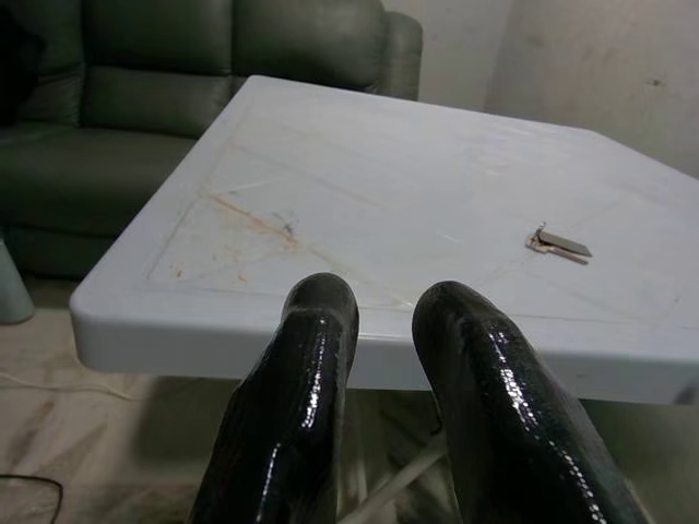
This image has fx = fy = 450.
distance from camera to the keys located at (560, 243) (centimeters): 40.5
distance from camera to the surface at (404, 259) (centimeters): 34.3
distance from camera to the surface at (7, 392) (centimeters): 98.1
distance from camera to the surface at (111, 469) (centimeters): 88.3
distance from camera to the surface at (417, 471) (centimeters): 68.5
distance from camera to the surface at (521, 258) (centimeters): 37.5
